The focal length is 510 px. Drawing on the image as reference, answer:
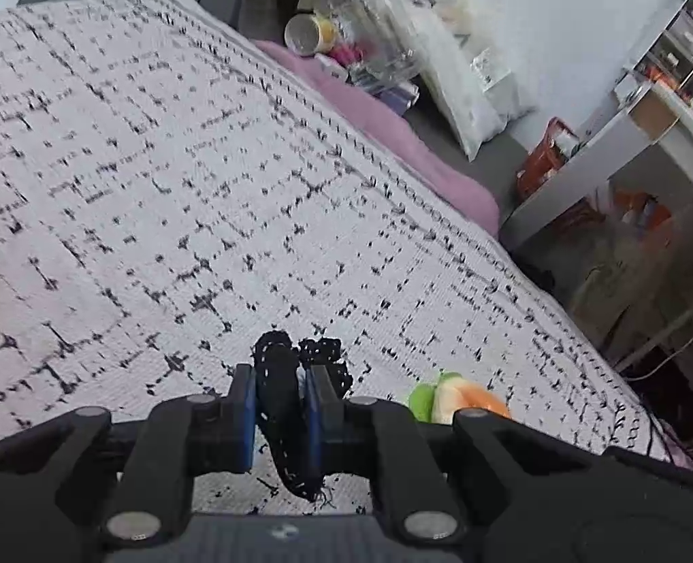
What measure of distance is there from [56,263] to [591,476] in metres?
0.26

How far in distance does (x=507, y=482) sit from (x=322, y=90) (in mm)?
551

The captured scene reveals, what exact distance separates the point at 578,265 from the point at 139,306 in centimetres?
72.1

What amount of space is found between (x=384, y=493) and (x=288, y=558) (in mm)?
20

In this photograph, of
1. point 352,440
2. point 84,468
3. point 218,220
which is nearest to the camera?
point 84,468

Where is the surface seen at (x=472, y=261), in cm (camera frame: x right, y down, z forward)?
(11.0, -1.7, 43.4)

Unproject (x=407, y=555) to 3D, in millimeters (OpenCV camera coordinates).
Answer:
(9, 34, 57)

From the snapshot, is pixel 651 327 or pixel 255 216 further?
pixel 651 327

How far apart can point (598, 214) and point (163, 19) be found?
1.947ft

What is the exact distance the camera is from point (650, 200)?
0.70 metres

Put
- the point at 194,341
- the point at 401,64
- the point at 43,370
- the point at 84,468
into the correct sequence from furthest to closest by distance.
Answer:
the point at 401,64 > the point at 194,341 > the point at 43,370 > the point at 84,468

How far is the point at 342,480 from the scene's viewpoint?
24.2 centimetres

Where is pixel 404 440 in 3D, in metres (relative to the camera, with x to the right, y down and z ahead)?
(0.011, 0.029, 0.088)

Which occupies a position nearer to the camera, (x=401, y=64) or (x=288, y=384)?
(x=288, y=384)

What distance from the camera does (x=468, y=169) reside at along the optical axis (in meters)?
0.68

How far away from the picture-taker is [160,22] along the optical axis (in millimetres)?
440

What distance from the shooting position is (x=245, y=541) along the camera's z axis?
58 millimetres

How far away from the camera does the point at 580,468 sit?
77 mm

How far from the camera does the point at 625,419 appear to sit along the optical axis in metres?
0.42

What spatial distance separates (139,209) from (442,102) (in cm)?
53.6

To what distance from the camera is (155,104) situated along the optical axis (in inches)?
14.27

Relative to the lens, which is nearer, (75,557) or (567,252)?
(75,557)

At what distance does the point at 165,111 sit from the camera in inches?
14.25
